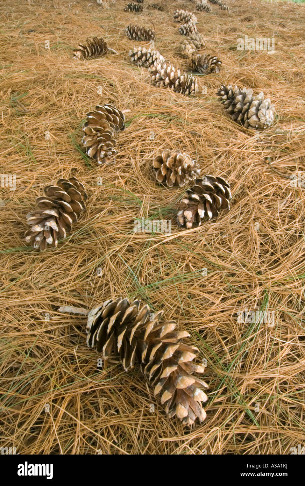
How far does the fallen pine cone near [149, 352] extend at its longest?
5.3 inches.
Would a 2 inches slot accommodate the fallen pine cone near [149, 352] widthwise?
No.
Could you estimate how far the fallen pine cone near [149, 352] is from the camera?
12.8 inches.
